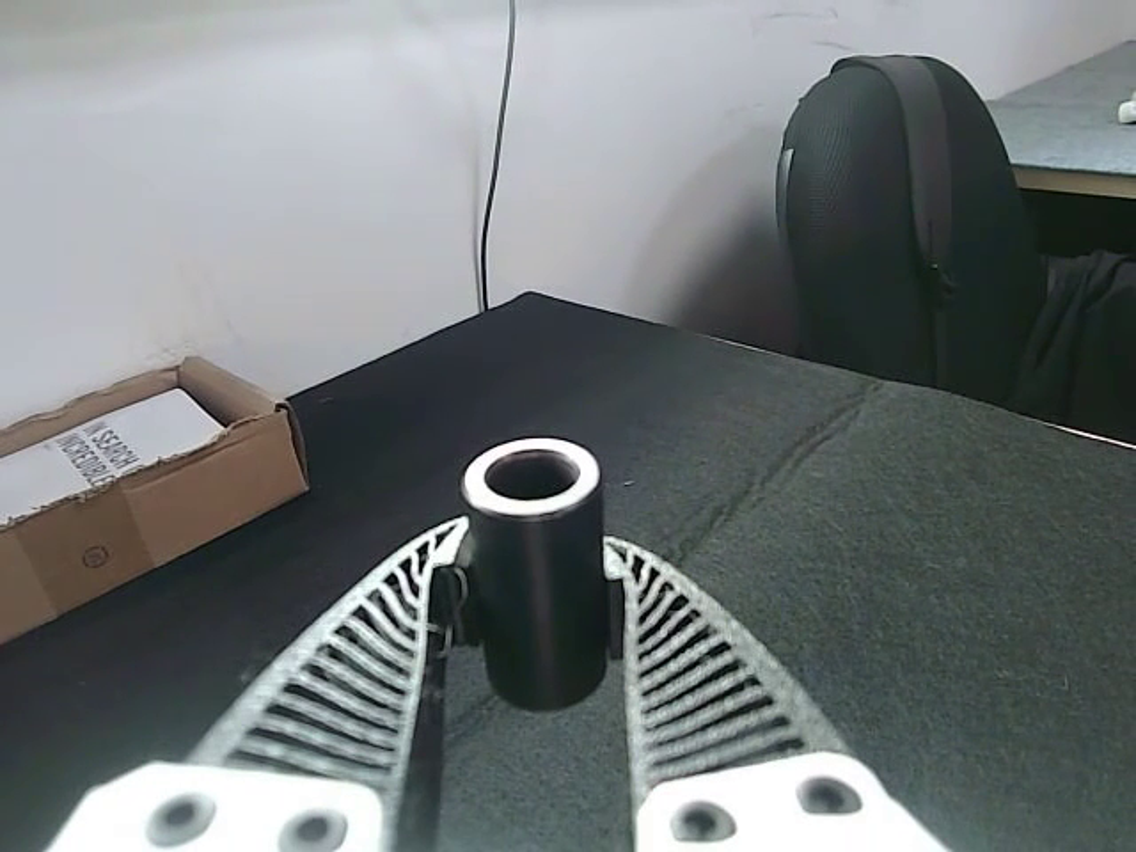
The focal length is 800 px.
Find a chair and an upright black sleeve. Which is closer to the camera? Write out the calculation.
Chair: pixel (906, 212), depth ≈ 71.1 cm
Upright black sleeve: pixel (533, 586), depth ≈ 11.5 cm
Comparison: 11.5 < 71.1
Closer to the camera: upright black sleeve
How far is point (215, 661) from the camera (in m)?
0.332
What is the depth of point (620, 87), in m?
0.675
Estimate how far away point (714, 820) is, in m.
0.077
